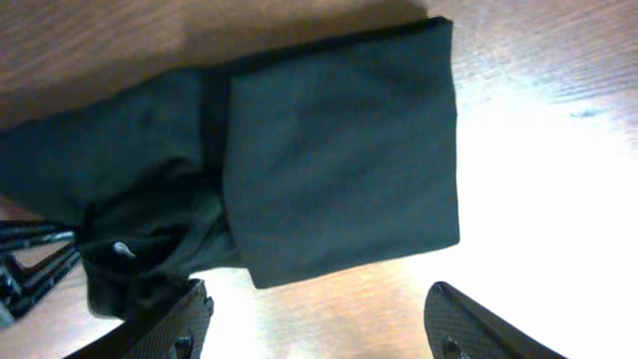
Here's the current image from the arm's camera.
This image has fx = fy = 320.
distance, fingertips to the dark fabric seen at 264,164: 13.2 cm
